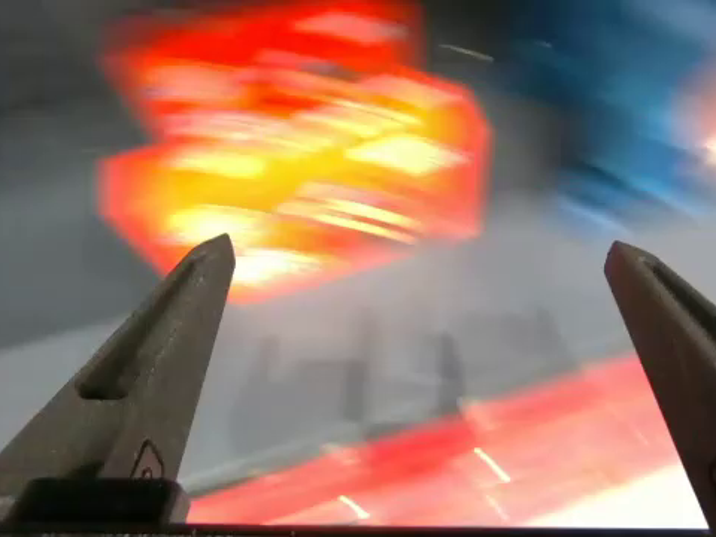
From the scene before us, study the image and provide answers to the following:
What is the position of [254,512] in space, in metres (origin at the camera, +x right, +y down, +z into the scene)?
(-0.057, 0.135, 0.274)

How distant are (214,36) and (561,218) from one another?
276mm

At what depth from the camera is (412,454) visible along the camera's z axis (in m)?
0.28

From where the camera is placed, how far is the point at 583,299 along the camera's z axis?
307 millimetres

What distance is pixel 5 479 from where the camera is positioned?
2.54 inches

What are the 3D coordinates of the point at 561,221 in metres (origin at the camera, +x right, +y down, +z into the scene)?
(0.146, -0.034, 0.341)

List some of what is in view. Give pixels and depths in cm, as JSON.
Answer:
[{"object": "blurred orange boxes", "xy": [300, 149], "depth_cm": 28.4}]

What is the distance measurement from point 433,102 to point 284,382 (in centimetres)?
19.9

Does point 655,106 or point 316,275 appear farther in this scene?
point 316,275

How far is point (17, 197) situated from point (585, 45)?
45.1 cm

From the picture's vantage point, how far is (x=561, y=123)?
378 mm

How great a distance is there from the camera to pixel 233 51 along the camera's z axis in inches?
13.34

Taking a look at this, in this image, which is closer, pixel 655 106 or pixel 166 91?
pixel 655 106

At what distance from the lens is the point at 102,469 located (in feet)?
0.22

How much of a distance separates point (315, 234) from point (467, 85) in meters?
0.19

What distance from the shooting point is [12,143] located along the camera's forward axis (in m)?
0.39

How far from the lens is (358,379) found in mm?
302
